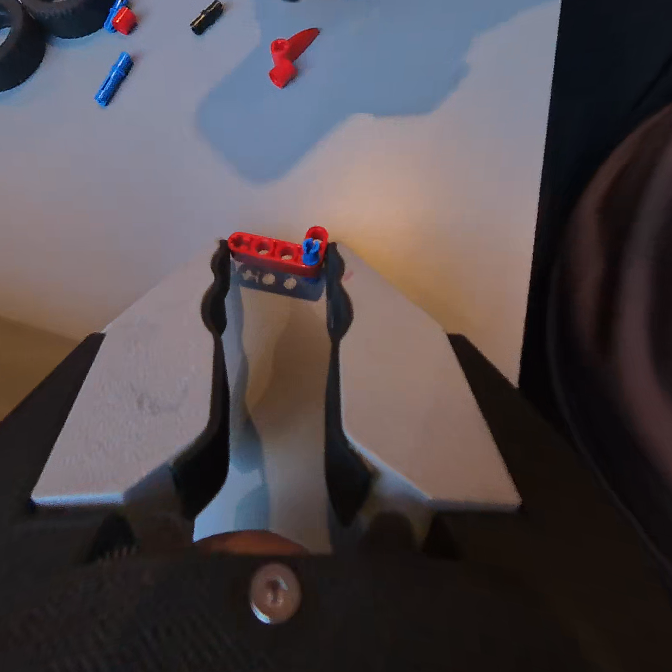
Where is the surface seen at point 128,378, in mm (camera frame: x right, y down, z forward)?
(-40, 8, 79)

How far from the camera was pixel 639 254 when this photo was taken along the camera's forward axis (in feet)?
0.636

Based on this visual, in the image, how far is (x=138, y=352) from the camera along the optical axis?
0.085 m

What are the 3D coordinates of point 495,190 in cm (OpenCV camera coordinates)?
(5.3, -5.2, 15.6)

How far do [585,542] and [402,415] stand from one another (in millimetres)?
29

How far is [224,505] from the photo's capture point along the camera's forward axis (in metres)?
0.144

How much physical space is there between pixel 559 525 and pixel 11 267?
0.188 metres

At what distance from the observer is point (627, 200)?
0.207 meters

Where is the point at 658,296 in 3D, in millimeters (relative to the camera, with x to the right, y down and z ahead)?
(119, -17, 184)

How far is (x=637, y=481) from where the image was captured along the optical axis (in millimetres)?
204

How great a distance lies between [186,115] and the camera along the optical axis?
0.532 ft

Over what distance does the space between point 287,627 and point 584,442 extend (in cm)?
21.6

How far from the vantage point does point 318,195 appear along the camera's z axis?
157 mm

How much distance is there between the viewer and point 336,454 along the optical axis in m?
0.078

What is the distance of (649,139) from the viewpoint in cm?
22.2

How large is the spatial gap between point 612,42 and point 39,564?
342mm
